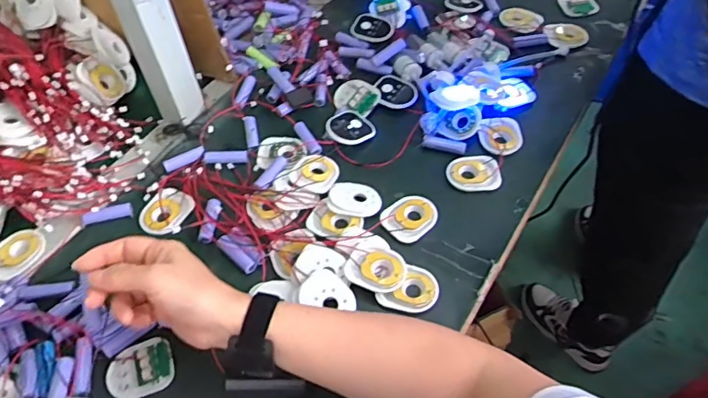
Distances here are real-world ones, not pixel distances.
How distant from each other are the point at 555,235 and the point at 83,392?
1145mm

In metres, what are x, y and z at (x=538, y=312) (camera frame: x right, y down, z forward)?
(0.425, 0.262, 1.180)

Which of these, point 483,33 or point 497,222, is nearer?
point 497,222

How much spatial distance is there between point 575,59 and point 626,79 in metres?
0.081

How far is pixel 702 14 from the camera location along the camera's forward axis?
52.2 cm

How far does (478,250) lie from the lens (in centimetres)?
52.5

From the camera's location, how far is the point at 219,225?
0.541m

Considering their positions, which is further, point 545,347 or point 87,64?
point 545,347

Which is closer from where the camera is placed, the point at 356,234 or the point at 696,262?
the point at 356,234

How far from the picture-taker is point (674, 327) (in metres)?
1.186

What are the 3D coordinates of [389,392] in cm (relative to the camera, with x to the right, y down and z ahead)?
(2.8, 15.0, 39.9)

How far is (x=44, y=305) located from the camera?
0.501 m

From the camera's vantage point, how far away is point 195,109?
2.076ft

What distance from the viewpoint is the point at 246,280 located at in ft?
1.690

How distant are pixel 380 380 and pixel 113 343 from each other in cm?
25.4

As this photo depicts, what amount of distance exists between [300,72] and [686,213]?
572 millimetres

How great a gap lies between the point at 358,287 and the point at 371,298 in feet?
0.052

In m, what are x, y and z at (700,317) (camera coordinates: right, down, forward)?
(0.817, 0.280, 1.212)

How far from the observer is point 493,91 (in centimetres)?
64.6

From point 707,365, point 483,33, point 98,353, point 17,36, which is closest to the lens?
point 98,353

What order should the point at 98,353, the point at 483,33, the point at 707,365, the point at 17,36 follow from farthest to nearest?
the point at 707,365, the point at 483,33, the point at 17,36, the point at 98,353

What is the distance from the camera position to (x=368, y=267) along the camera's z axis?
505mm

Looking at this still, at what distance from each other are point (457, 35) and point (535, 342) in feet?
2.579
